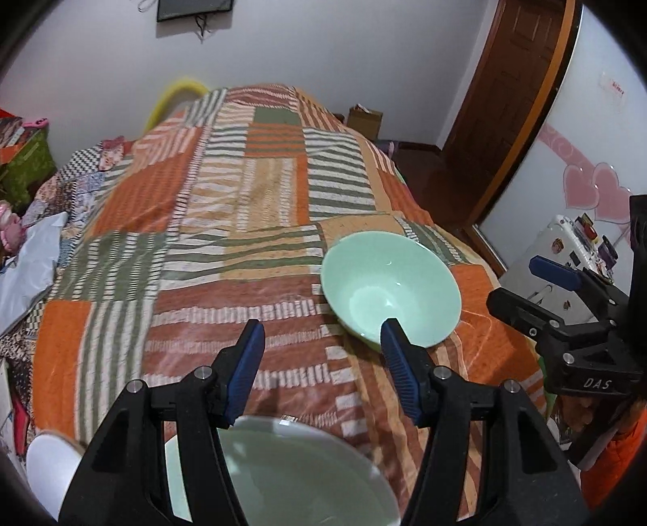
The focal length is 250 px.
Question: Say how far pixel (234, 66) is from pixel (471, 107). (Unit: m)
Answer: Roughly 1.838 m.

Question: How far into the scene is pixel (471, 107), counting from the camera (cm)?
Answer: Roughly 153.1 cm.

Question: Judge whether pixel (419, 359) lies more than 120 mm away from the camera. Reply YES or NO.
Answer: NO.

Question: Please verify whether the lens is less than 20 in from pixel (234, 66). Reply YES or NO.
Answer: NO.

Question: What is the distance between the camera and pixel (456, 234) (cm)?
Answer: Roughly 134.7 cm.

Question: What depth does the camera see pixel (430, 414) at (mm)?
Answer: Roughly 63 mm.

